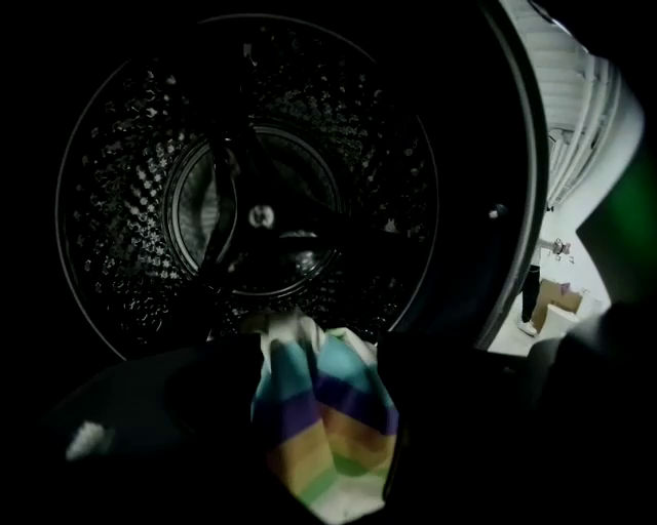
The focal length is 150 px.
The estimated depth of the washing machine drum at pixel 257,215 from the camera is four hundred twenty-two millimetres.
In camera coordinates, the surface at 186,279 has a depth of three hundred thirty-nine millimetres.
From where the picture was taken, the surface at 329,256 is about five hundred eleven millimetres away.
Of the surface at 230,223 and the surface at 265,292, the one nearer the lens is the surface at 230,223.
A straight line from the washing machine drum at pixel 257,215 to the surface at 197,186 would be one hundred eighty-one millimetres long.
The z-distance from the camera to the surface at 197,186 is three hundred five millimetres.
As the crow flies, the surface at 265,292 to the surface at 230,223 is two hundred thirty-seven millimetres.
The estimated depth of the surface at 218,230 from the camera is three hundred sixty-two millimetres.
